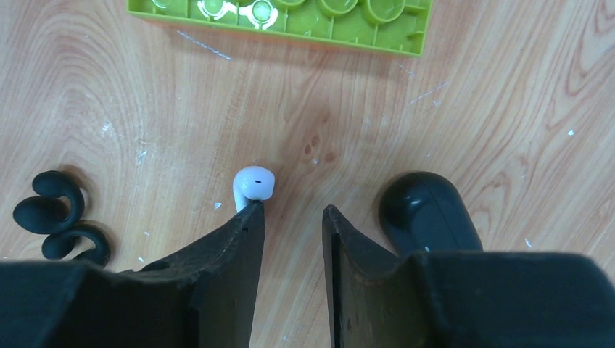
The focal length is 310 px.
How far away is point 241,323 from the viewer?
100mm

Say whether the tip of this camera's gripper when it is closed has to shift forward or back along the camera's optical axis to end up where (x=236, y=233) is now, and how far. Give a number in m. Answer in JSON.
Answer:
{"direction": "back", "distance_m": 0.044}

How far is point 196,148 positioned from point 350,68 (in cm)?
7.8

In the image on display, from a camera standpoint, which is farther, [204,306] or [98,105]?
[98,105]

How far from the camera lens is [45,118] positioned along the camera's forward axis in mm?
129

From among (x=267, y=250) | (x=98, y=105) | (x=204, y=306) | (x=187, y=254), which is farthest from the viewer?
(x=267, y=250)

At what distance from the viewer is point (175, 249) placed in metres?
0.153

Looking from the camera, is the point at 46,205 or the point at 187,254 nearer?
the point at 187,254

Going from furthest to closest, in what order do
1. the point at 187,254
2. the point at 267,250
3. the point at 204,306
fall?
the point at 267,250, the point at 187,254, the point at 204,306

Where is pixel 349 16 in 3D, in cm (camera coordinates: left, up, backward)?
(-1.6, 5.3, -10.6)

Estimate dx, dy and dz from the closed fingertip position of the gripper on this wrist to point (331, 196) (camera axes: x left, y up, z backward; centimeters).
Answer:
(-1.9, 0.6, -0.5)

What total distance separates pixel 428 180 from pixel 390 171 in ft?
0.062

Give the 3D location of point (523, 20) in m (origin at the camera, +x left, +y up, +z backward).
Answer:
(-0.100, 0.069, -0.140)

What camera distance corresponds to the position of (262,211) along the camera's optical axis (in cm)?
15.0

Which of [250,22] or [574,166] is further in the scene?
[574,166]

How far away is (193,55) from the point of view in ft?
0.422

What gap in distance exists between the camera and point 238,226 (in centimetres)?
11.3

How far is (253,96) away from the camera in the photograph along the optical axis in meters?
0.136

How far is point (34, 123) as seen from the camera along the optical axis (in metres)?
0.129

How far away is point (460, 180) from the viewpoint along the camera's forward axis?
0.160 metres

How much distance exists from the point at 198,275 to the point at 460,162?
0.456ft

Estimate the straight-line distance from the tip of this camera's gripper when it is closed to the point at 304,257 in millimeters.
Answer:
30

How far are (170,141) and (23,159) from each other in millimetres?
62

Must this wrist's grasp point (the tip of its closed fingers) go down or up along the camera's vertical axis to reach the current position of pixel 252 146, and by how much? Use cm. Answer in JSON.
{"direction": "up", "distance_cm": 3.0}

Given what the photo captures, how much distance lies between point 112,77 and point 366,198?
126mm

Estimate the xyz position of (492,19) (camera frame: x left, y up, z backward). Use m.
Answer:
(-0.085, 0.069, -0.139)

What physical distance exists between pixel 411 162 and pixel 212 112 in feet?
0.320
